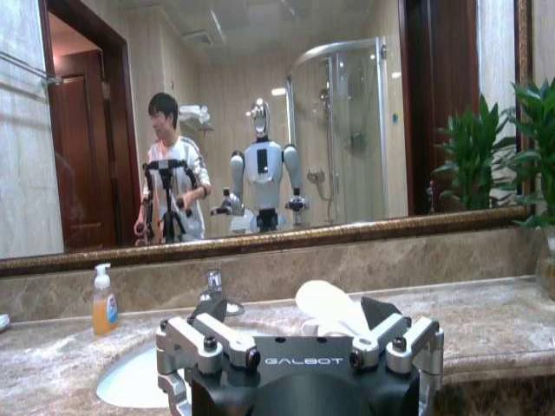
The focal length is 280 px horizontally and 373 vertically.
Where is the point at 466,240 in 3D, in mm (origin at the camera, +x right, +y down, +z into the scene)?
(604, 78, 917)

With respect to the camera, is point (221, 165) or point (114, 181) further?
point (221, 165)

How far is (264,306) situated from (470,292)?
631mm

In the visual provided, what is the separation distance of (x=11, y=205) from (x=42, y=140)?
0.32 metres

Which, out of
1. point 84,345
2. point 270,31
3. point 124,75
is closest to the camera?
point 84,345

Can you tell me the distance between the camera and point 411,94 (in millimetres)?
1997

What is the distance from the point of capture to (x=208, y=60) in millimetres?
3300

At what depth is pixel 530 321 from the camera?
25.78 inches

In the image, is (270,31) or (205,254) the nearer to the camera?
(205,254)

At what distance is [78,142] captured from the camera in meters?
2.35

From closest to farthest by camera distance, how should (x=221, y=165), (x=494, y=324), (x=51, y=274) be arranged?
(x=494, y=324) < (x=51, y=274) < (x=221, y=165)

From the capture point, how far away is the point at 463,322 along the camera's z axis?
69.0 cm

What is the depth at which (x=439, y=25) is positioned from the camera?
68.88 inches

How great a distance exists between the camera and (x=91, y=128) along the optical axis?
2.34 metres

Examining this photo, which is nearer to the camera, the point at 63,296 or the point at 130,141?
the point at 63,296

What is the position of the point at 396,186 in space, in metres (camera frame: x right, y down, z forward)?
(0.956, -0.139, 2.349)

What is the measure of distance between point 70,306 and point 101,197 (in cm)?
160.7

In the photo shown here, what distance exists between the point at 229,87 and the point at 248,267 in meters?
2.76

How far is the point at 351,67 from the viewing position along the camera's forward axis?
8.901 feet

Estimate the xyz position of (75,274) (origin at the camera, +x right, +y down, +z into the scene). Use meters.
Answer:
(-0.733, 0.175, 0.988)

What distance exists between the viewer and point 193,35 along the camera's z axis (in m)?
2.83

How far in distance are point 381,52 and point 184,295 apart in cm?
236.0

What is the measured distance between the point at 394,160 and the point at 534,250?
1503 mm
